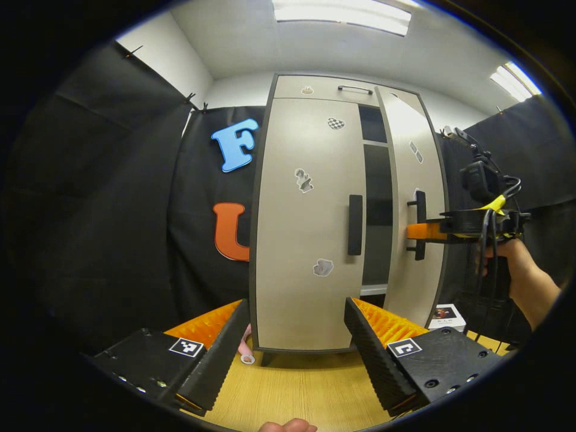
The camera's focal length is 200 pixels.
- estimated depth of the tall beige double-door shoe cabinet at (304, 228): 41.8 cm
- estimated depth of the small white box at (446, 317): 48.0 cm
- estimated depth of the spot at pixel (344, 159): 42.9 cm
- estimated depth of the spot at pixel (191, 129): 93.4 cm
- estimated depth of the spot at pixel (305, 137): 44.1 cm
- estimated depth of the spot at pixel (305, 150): 43.7 cm
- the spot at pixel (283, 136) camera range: 44.4 cm
